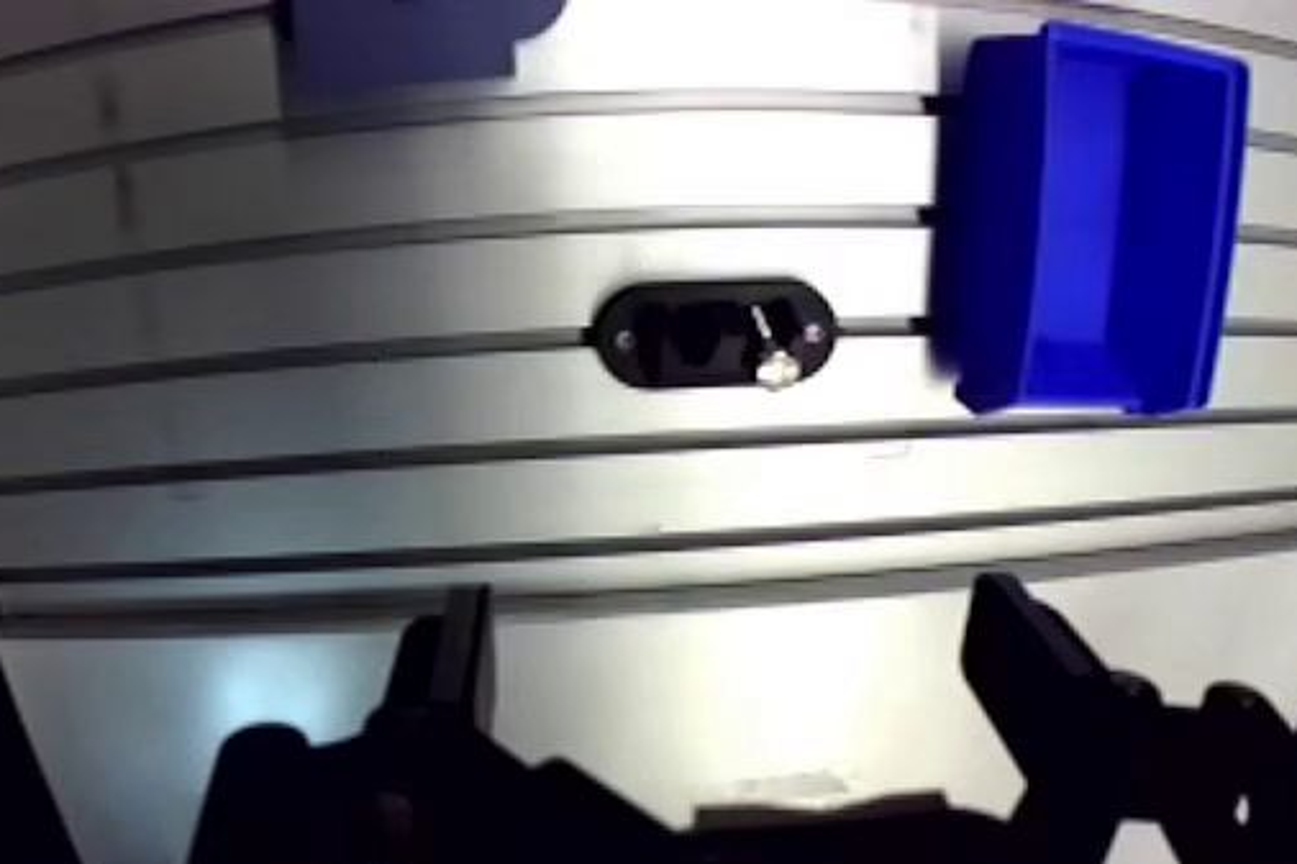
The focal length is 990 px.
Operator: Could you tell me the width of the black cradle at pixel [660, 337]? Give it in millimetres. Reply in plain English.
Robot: The black cradle at pixel [660, 337] measures 45 mm across.
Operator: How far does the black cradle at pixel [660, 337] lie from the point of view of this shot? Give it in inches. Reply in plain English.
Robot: In this image, the depth of the black cradle at pixel [660, 337] is roughly 16 in.
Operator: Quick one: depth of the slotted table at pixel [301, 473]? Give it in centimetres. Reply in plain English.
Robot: Seen from the camera, the slotted table at pixel [301, 473] lies at a depth of 44 cm.
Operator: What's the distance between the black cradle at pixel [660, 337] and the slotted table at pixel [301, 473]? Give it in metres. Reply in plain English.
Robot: As the crow flies, the black cradle at pixel [660, 337] to the slotted table at pixel [301, 473] is 0.17 m.
